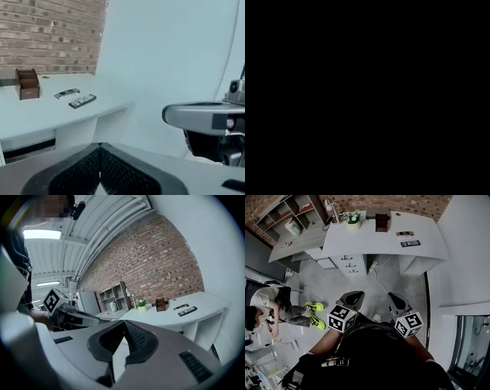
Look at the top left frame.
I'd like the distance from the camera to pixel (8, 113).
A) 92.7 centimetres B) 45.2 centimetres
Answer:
B) 45.2 centimetres
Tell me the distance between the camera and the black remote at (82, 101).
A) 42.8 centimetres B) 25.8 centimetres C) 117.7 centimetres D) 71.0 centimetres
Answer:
D) 71.0 centimetres
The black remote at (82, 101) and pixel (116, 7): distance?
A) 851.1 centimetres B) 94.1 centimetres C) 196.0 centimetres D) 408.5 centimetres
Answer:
B) 94.1 centimetres
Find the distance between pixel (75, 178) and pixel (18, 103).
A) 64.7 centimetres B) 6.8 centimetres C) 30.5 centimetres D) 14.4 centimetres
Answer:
A) 64.7 centimetres
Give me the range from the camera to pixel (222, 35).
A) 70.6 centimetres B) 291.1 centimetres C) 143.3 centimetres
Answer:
A) 70.6 centimetres
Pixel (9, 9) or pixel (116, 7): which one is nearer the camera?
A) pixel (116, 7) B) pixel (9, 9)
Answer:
B) pixel (9, 9)
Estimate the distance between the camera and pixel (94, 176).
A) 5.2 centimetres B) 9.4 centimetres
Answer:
B) 9.4 centimetres
